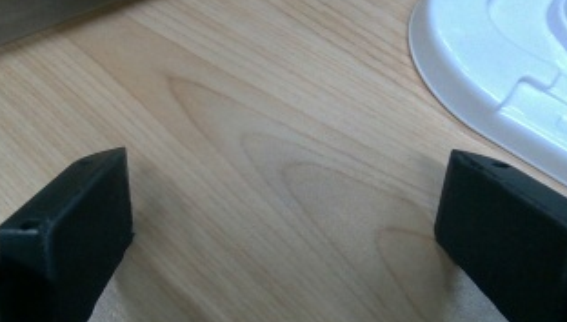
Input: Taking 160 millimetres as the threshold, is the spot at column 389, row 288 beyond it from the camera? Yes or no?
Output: No.
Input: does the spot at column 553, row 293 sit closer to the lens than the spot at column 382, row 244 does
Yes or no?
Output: Yes.
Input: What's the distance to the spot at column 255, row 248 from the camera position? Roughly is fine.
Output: 99 millimetres.
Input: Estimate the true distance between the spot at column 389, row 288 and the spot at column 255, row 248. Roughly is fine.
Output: 34 millimetres.
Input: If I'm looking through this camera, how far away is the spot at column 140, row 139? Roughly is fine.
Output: 110 millimetres.
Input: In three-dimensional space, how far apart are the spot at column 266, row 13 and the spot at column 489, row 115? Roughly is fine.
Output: 77 millimetres.
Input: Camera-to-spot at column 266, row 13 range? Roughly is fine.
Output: 137 millimetres.
